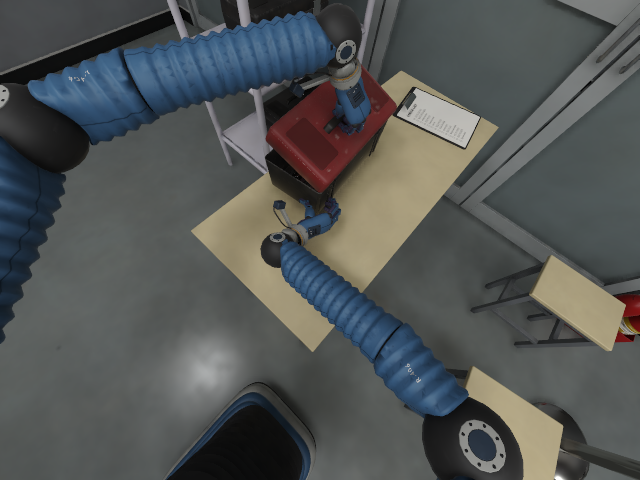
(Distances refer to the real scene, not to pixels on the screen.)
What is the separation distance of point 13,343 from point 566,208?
2.86 metres

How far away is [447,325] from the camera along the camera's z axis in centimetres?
140.3

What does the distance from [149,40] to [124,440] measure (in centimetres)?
299.3

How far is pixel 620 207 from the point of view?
1.16 m

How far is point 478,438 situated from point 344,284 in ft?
0.91

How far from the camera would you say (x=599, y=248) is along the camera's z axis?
133.4 cm

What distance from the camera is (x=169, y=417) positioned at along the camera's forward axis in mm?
1141

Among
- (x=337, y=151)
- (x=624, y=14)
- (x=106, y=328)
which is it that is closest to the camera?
(x=337, y=151)

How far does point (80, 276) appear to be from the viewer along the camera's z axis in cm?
136.8

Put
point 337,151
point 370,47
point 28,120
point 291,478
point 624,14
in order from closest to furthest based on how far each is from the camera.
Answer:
point 28,120, point 337,151, point 291,478, point 624,14, point 370,47

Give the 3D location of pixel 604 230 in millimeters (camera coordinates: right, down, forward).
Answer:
(1434, -48, 1263)

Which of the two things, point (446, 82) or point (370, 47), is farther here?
point (370, 47)

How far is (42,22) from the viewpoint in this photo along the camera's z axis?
1.80 m

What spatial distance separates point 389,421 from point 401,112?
1.40m

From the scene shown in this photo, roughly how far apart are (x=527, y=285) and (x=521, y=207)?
484mm

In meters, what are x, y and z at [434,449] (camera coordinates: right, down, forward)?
(0.146, 0.267, 0.320)

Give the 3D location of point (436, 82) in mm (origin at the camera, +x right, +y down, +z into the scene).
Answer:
(618, -836, 1330)

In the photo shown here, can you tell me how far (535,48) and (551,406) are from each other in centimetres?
164.3

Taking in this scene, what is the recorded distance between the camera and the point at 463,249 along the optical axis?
5.282ft

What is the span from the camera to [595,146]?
1.08 metres

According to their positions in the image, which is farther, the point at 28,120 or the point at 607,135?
the point at 607,135

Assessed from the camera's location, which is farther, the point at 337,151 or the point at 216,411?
the point at 216,411

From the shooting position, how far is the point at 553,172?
1244mm
